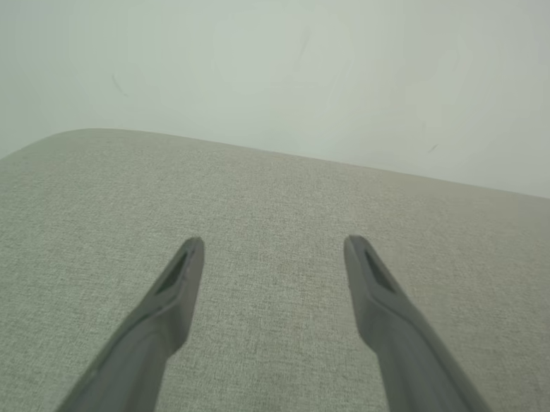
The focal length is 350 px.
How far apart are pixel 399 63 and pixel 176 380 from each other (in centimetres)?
60.6

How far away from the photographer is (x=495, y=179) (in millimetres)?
679

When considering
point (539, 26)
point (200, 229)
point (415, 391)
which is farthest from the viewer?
point (539, 26)

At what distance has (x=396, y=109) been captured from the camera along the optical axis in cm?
63.8

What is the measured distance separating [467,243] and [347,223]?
116 mm

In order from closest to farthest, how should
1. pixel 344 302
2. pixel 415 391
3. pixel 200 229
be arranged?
pixel 415 391
pixel 344 302
pixel 200 229

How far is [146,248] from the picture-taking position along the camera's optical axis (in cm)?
26.1

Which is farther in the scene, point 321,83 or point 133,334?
point 321,83

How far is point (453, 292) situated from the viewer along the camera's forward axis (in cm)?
26.3

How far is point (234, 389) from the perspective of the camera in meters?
0.181

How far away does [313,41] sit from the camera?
599 millimetres

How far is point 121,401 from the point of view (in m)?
0.058

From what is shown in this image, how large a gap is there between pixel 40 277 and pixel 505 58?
2.366 feet

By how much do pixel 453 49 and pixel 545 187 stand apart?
1.115 feet

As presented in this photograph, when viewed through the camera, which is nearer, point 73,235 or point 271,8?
point 73,235

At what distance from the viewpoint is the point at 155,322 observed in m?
0.076

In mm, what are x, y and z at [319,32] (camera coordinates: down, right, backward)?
(-287, 74, -592)

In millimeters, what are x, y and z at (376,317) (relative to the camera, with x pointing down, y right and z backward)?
(26, 24, -78)

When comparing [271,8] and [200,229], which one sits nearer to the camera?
[200,229]

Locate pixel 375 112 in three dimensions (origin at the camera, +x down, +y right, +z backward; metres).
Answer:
(-0.169, 0.184, -0.643)

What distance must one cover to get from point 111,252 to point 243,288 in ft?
0.345

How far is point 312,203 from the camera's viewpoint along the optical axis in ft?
1.145

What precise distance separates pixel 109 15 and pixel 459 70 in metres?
0.600
